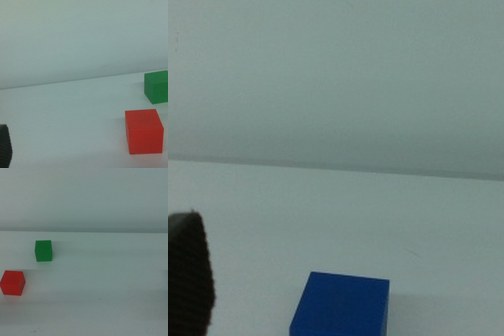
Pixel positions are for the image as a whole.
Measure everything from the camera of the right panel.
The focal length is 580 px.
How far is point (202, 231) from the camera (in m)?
0.117
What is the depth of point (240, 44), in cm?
61.0
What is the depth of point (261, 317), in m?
0.399
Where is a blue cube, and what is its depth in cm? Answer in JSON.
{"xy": [341, 304], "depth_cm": 37.1}
